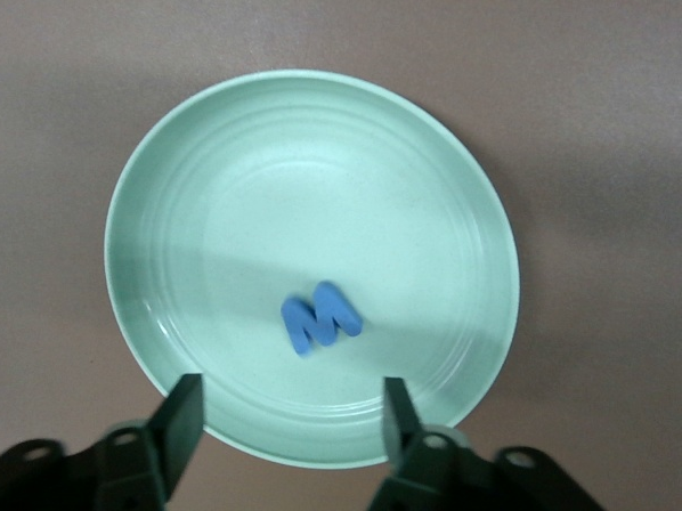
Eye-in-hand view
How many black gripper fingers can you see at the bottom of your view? Two
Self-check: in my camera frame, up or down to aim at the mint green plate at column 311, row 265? up
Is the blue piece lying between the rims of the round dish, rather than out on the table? Yes, it is
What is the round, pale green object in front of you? A plate
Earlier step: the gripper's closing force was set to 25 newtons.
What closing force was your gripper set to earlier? 25 newtons
